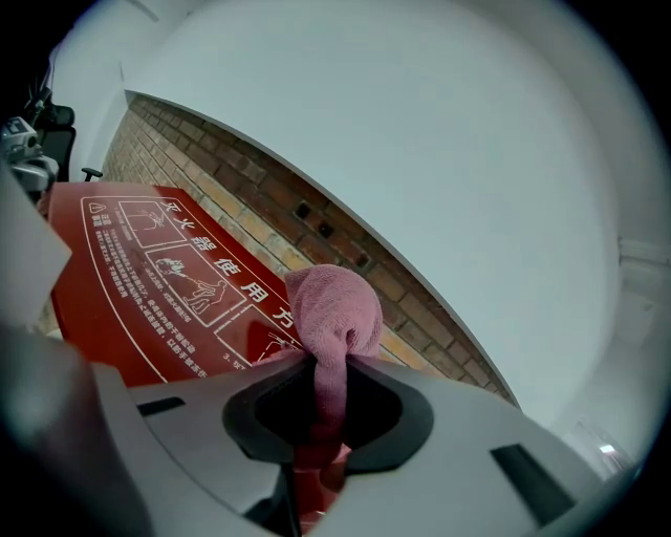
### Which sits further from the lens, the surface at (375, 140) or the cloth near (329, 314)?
The surface at (375, 140).

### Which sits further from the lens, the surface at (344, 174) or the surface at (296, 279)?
The surface at (344, 174).

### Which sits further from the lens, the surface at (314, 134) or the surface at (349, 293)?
The surface at (314, 134).

